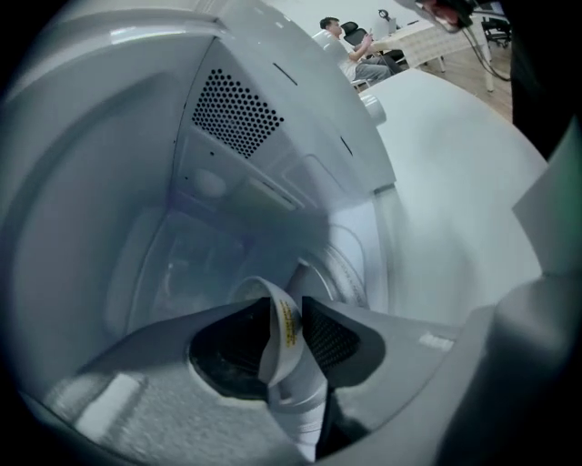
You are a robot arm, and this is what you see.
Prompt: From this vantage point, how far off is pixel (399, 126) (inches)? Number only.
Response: 7.7

